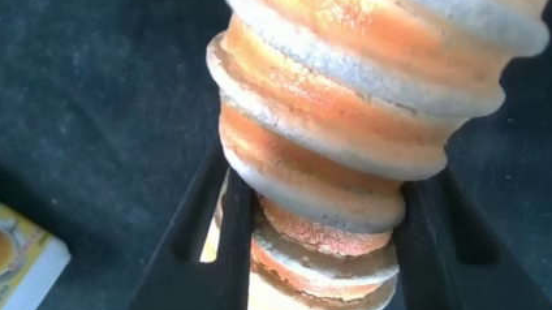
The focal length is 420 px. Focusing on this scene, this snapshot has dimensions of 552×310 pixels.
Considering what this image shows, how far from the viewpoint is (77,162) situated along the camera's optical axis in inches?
5.53

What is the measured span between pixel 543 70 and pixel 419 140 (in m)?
0.042

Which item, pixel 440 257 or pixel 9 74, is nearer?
pixel 440 257

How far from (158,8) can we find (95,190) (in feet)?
0.242

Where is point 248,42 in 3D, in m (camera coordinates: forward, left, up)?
(0.080, 0.005, 0.021)

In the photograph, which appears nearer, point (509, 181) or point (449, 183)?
point (449, 183)

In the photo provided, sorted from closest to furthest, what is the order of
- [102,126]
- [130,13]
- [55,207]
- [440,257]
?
[440,257]
[130,13]
[102,126]
[55,207]

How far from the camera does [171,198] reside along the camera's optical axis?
143 millimetres

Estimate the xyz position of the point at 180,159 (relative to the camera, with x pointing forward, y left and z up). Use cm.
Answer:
(13.2, 2.9, -0.1)

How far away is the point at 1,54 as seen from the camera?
0.390 feet

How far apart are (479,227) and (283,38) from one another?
5.2 cm

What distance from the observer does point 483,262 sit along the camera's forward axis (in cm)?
7.7

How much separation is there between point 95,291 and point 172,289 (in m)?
0.138

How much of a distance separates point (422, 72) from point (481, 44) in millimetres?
10

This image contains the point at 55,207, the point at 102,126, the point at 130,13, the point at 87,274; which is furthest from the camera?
the point at 87,274

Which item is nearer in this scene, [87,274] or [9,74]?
[9,74]

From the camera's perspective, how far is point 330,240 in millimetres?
93

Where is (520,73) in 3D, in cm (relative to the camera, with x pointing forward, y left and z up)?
(9.7, -5.7, 1.9)

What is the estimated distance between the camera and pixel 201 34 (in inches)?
4.14

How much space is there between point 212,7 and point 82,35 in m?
0.037

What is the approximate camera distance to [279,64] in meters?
0.076

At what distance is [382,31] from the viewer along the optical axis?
0.067m

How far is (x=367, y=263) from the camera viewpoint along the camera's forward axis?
3.80 inches
